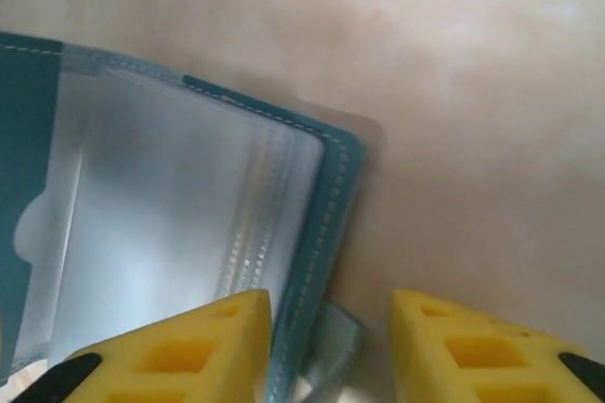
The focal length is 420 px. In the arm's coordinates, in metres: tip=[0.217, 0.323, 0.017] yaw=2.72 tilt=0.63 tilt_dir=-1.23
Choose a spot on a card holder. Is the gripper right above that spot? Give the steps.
Card holder: at (180, 222)
Where the gripper would land: (340, 302)
Gap right in the picture ≈ -0.042 m
Gap up in the picture ≈ 0.016 m
Picture right, in the arm's axes = (cos(yaw), sin(yaw)) = (cos(2.72), sin(2.72)) = (-0.912, 0.409)
Picture up, in the arm's axes = (-sin(yaw), cos(yaw)) = (-0.409, -0.912)
Move = gap right * picture right + gap up * picture up = -0.042 * (-0.912, 0.409) + 0.016 * (-0.409, -0.912) = (0.032, -0.032) m
New position = tip + move = (0.217, 0.323) + (0.032, -0.032) = (0.249, 0.291) m
Distance to move = sqrt(0.032^2 + (-0.032)^2) = 0.045 m
Lined up (within 0.02 m)? 0.045 >= 0.02, so no
